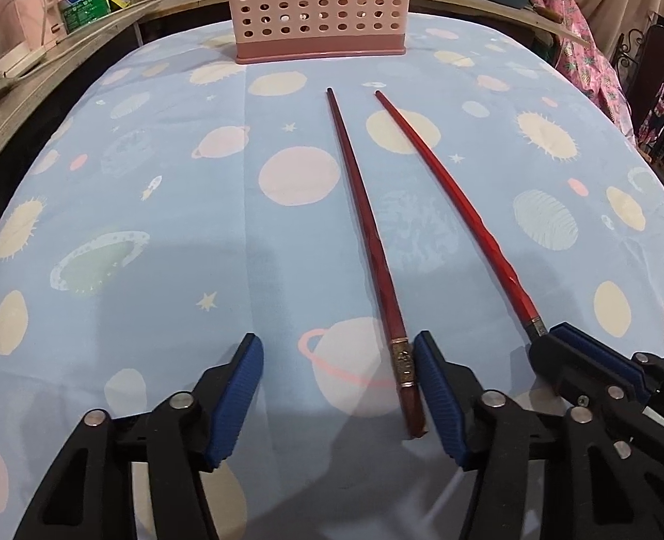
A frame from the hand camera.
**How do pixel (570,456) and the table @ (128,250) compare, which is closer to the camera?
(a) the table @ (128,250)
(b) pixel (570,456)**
b

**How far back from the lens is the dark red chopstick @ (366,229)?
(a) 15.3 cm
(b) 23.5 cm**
a

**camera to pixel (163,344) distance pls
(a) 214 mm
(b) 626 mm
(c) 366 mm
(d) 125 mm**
d

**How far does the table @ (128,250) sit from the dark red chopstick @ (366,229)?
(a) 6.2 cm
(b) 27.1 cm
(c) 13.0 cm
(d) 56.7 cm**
c

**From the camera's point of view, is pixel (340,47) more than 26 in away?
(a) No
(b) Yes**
a

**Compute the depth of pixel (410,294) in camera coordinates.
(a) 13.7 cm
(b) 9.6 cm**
a

